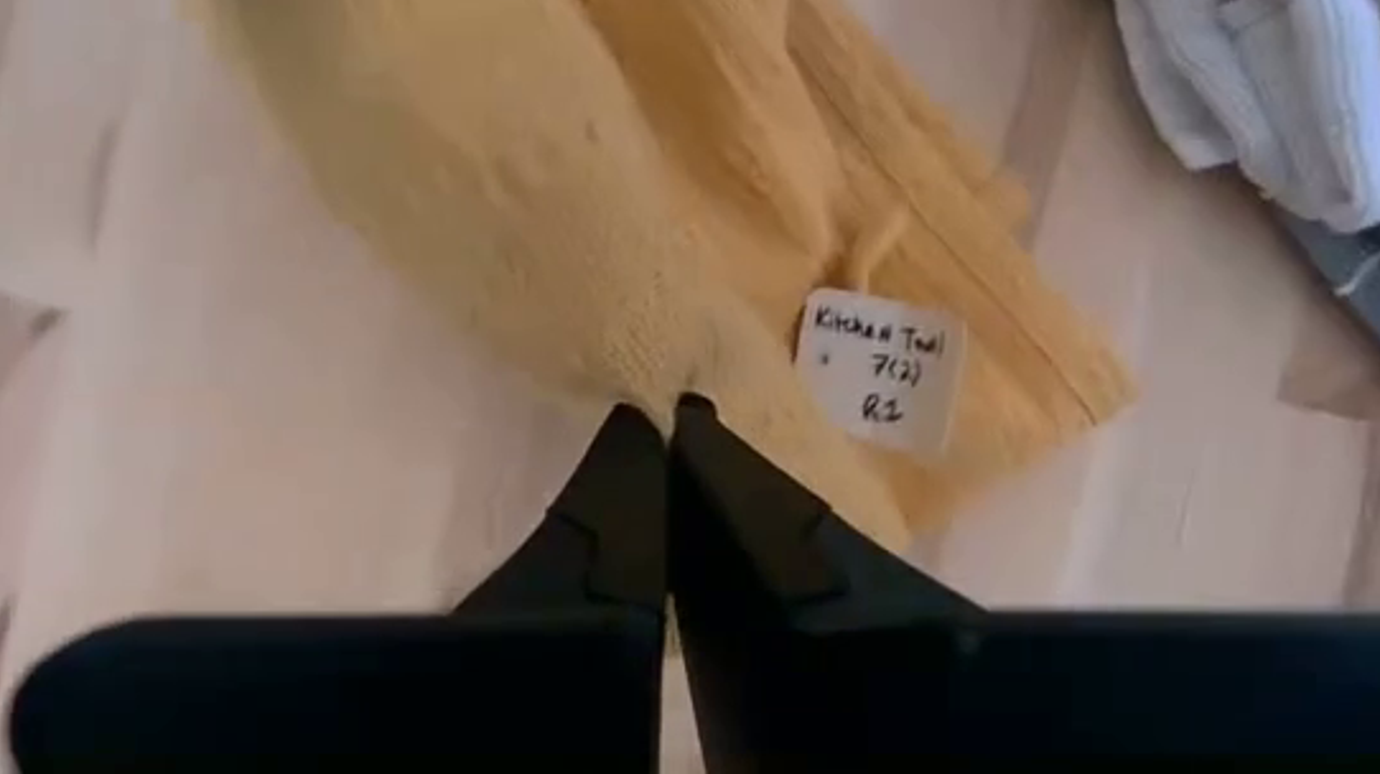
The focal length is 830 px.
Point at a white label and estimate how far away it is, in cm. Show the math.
Location: (879, 367)
Endpoints: (797, 351), (955, 389)
Size in pixels = √((955 - 797)² + (389 - 351)²) = 163 px
Real size ≈ 4.4 cm
Distance from the camera = focal length · real size / size in pixels = 830 · 4.4 / 163 = 22.4 cm
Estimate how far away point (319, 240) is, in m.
0.255
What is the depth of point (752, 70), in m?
0.201
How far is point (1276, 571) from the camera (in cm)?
22.7
